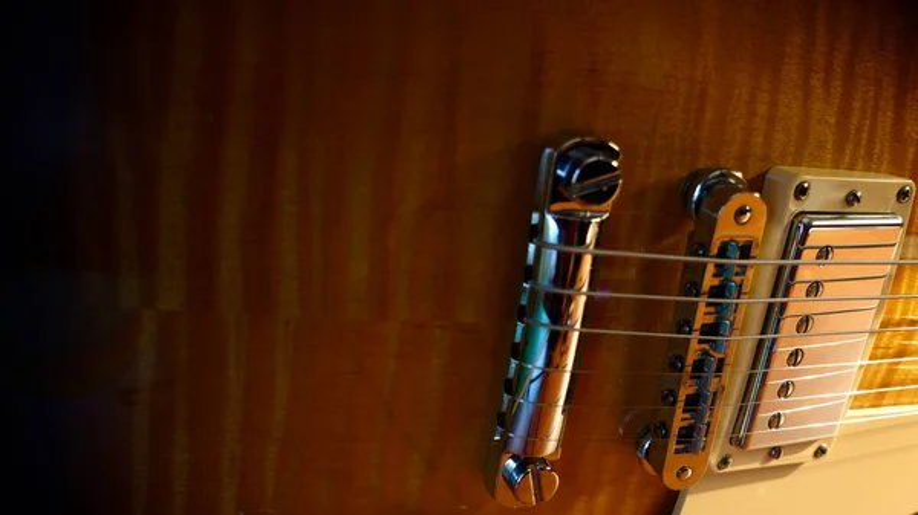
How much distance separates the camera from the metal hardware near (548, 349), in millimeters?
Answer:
214 mm
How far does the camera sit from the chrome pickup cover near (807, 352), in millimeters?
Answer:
244 mm
